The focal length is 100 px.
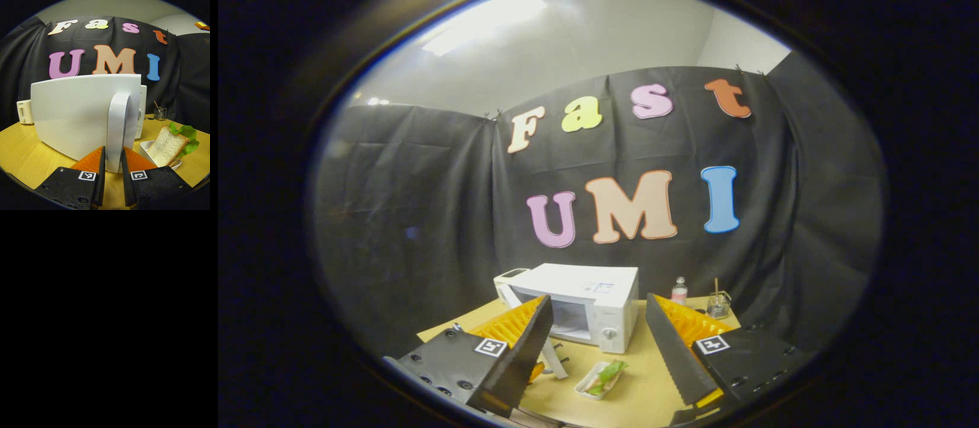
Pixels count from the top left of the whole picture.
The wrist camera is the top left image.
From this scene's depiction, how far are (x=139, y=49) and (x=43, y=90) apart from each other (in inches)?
32.08

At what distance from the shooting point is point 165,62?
666 mm

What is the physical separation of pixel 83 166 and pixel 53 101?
0.486 feet

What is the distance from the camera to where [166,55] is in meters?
0.654

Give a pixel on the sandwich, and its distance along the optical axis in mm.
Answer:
[170, 144], 154 mm

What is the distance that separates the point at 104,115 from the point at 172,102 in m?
0.919

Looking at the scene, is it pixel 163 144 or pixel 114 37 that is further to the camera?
pixel 114 37

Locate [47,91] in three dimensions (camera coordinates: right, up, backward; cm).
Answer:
(-12.7, 3.4, -17.4)

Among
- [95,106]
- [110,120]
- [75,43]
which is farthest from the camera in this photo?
[75,43]

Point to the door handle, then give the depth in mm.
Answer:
(117, 131), 102 mm

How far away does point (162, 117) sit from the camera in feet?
1.877

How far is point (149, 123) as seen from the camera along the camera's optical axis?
54.4cm

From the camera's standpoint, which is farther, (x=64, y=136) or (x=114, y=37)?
(x=114, y=37)

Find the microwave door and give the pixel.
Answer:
(71, 116)

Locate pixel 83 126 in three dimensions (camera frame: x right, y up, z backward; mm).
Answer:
(-38, -42, -151)

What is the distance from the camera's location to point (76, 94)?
14.4cm

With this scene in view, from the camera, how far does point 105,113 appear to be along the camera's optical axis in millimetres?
132

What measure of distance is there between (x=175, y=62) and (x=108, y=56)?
65.6cm

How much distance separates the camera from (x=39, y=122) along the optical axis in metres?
0.221

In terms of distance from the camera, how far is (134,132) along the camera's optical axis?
0.425 feet
